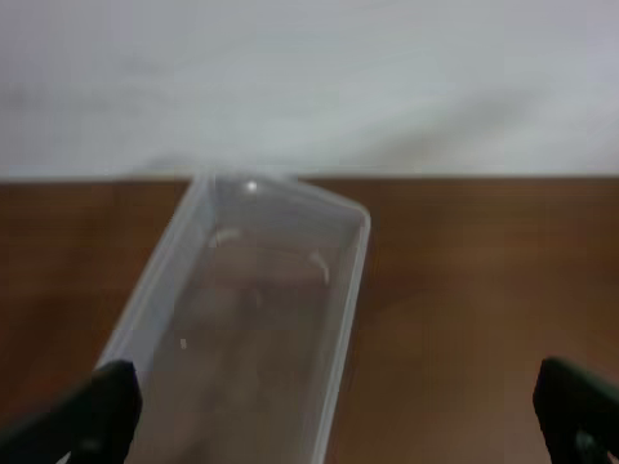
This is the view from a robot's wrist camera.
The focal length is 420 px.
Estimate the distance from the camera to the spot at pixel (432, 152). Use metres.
0.569
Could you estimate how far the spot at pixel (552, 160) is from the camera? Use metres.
0.625
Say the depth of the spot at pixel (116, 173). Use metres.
0.520
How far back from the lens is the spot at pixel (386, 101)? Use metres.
0.473
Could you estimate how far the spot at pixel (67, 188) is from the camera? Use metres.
0.518
